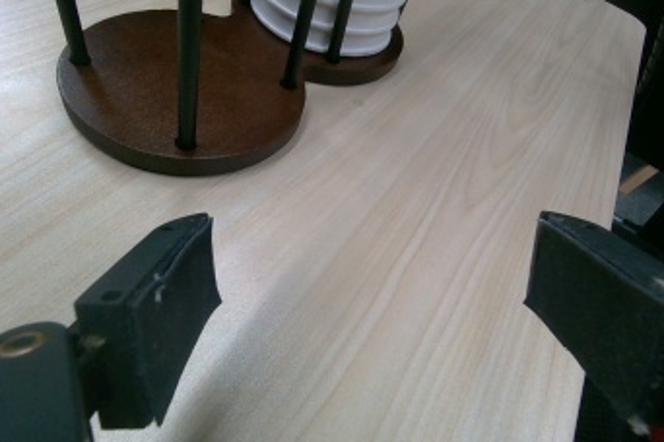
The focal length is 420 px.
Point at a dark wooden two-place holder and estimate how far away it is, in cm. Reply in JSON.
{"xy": [187, 107], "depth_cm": 14.9}
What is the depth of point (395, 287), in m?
0.17
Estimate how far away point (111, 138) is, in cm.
16.1
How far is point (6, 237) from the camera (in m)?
0.14
